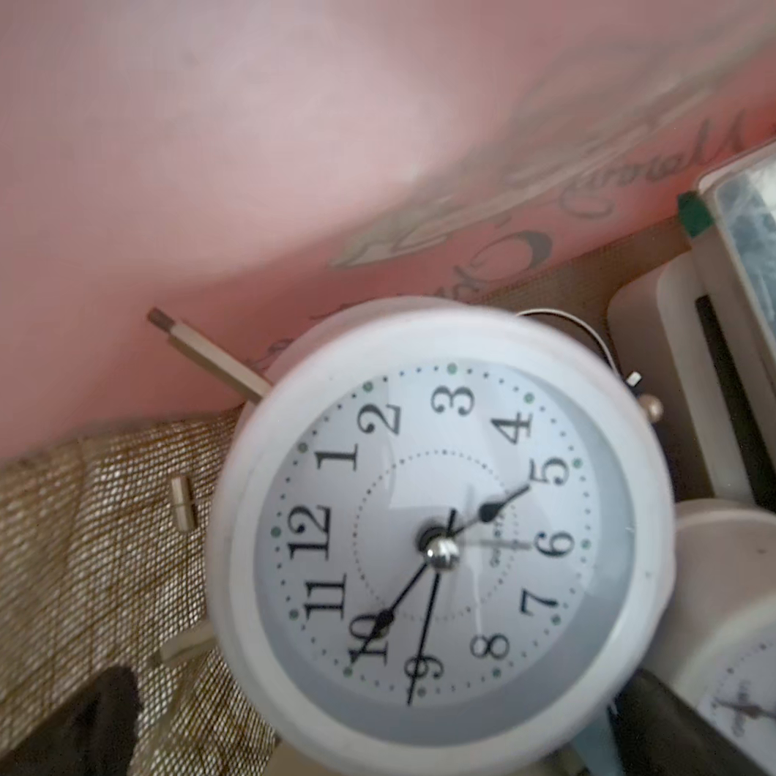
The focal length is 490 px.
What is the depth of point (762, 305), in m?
0.129
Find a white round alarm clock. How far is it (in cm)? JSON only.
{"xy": [444, 562], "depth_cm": 8.7}
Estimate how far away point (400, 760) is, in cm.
8.5
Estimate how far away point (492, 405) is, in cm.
8.6
